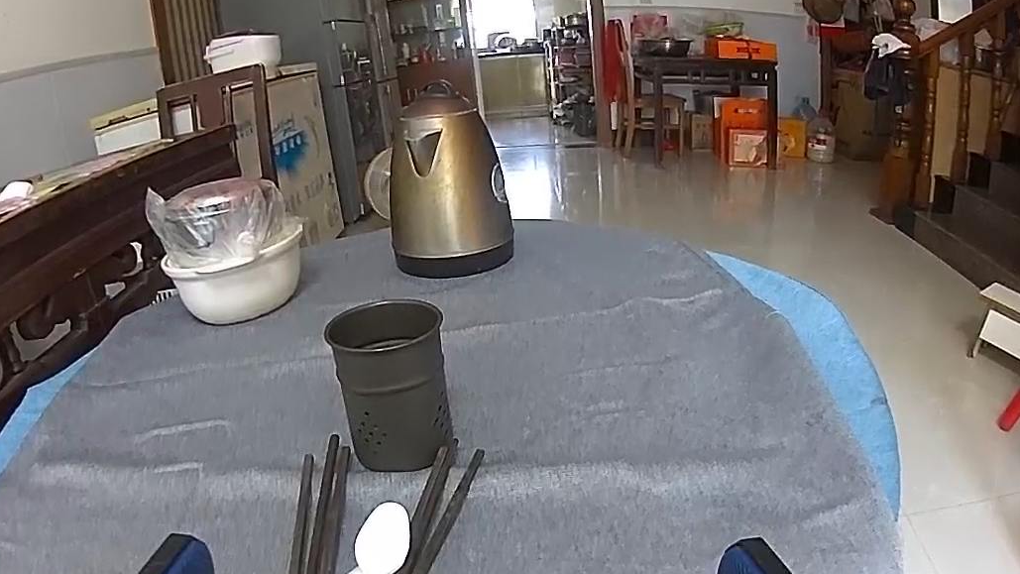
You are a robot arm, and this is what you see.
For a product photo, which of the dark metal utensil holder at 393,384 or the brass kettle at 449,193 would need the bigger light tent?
The brass kettle.

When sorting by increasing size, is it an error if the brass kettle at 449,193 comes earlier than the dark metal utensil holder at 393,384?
Yes.

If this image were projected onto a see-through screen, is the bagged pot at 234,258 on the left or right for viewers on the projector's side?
Left.

